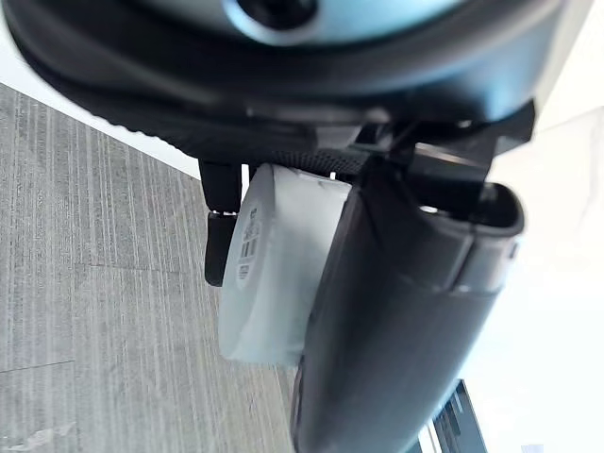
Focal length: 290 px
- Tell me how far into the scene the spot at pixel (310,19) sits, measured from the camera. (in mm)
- 40 millimetres
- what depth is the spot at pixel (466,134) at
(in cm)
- 5.4 centimetres
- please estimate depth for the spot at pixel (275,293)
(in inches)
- 3.2 inches
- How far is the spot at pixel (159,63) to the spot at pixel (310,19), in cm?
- 2.4 centimetres
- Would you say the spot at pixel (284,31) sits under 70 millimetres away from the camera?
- Yes
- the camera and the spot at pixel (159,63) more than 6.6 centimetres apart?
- No
